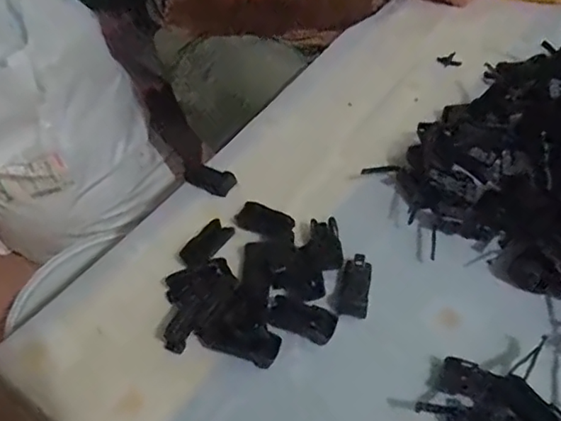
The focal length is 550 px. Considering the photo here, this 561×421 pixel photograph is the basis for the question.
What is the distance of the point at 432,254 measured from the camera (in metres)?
0.422

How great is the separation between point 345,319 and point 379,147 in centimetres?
19.3

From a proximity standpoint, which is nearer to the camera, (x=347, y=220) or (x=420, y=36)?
(x=347, y=220)

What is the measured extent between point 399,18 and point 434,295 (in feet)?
1.358

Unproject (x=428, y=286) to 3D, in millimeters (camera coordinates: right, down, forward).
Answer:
(109, 56, 404)

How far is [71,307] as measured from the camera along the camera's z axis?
0.393m

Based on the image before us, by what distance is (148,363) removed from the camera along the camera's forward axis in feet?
1.208

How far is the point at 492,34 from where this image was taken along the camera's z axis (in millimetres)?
647

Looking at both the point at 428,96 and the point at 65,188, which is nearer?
the point at 428,96

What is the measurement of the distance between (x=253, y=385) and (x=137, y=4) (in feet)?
4.011

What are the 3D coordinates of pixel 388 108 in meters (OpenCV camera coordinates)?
(0.109, -0.103, 0.556)

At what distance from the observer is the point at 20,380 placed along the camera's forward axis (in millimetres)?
351

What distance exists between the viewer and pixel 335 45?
63.5 centimetres

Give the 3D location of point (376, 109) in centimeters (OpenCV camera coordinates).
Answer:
(9.7, -10.2, 55.4)

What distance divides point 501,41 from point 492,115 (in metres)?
0.181

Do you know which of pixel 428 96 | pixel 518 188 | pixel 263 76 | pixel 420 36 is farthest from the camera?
pixel 263 76

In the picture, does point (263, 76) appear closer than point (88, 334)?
No

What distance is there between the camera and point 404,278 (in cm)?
40.6

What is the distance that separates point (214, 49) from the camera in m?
0.852

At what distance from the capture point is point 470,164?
0.470 metres

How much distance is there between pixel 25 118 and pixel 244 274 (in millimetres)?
633

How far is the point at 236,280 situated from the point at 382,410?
135mm

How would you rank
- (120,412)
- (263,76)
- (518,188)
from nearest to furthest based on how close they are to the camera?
1. (120,412)
2. (518,188)
3. (263,76)
